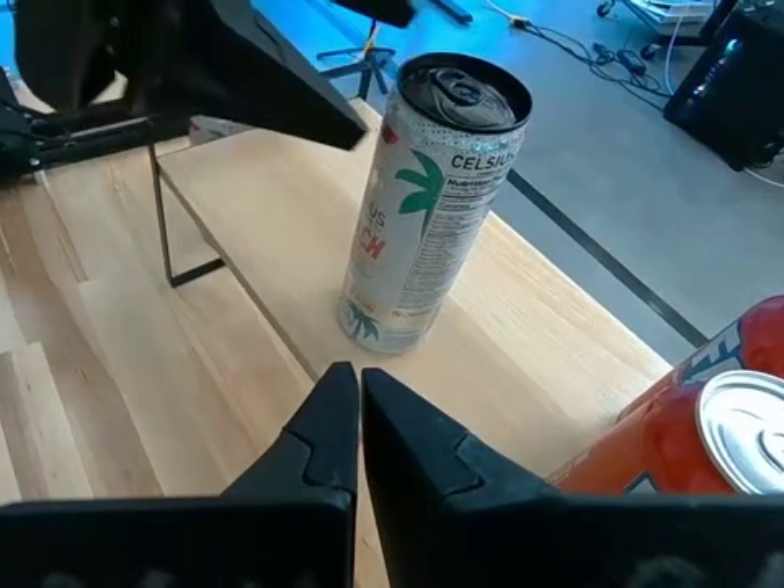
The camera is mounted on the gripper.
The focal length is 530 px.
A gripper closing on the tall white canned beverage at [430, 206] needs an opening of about 55 mm.
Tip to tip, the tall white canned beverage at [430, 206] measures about 161 mm.
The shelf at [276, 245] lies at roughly 355 mm from the camera.
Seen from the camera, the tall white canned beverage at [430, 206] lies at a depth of 223 mm.
